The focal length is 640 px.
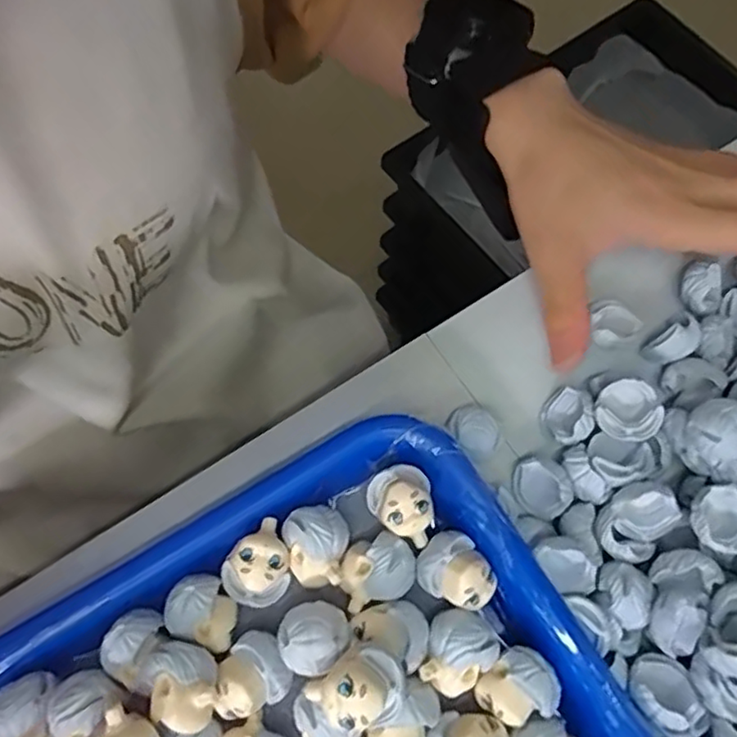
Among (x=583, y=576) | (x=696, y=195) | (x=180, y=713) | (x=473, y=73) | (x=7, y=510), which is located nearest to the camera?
(x=180, y=713)

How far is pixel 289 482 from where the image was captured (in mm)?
242

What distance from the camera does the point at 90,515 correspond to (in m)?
0.345

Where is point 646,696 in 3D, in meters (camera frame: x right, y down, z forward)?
(0.094, 0.111, 0.215)

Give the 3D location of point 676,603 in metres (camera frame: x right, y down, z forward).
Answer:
(0.106, 0.081, 0.219)

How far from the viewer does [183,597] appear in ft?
0.716

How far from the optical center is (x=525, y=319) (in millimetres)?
286

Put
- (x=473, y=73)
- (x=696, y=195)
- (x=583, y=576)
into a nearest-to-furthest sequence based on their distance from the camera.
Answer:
(x=583, y=576), (x=696, y=195), (x=473, y=73)

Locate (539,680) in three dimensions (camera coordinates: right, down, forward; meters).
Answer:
(0.057, 0.104, 0.212)

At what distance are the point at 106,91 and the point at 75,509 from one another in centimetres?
22.7

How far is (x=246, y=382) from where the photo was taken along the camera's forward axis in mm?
368

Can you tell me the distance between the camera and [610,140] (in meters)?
0.277

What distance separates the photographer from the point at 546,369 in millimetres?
279

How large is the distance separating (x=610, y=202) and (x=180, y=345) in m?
0.221

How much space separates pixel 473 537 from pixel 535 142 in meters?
0.169

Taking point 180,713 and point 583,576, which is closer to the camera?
point 180,713

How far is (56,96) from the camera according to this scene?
194mm

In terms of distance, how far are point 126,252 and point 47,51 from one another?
0.233 ft

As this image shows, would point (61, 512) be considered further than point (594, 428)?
Yes

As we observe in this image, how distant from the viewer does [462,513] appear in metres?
0.236

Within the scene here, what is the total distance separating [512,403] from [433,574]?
0.283ft

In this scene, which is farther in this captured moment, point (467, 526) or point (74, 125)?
point (467, 526)

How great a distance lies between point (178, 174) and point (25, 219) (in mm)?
57
